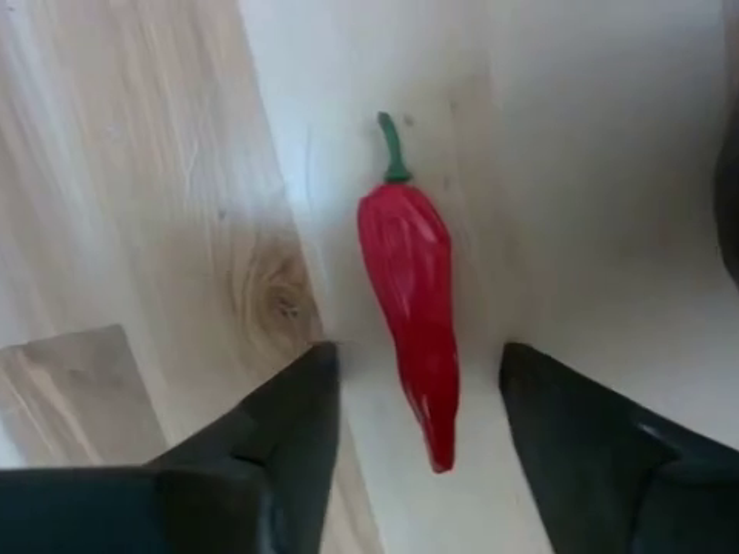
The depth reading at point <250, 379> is 10.8 cm.
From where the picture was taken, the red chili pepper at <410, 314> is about 9.4 cm away.
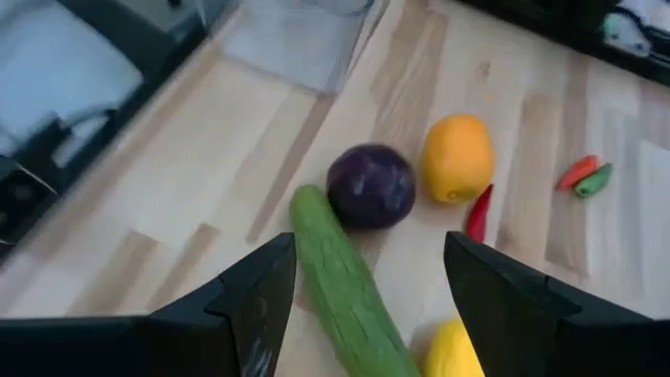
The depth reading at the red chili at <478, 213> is 28.4 cm.
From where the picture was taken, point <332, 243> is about 23.0 cm away.
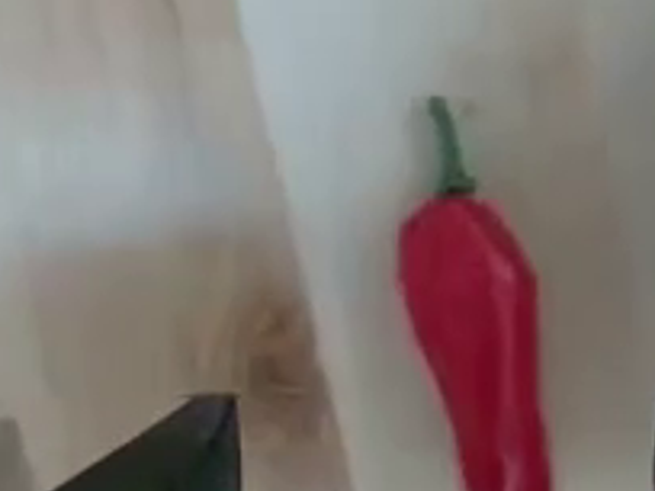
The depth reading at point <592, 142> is 14.0 cm.
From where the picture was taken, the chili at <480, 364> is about 13.6 cm away.
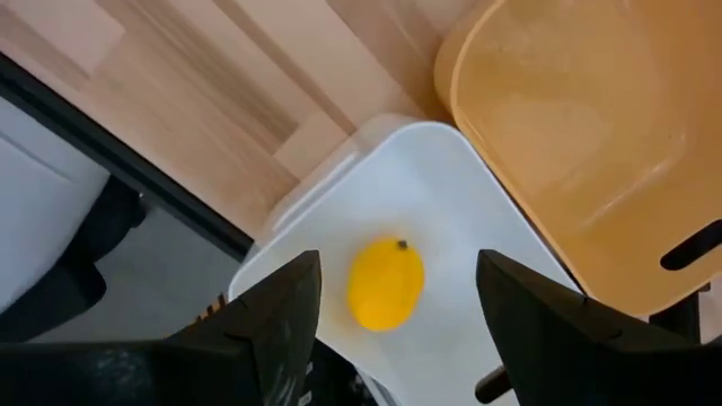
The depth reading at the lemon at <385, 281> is 23.6 cm.
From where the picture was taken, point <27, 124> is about 34.2 cm away.
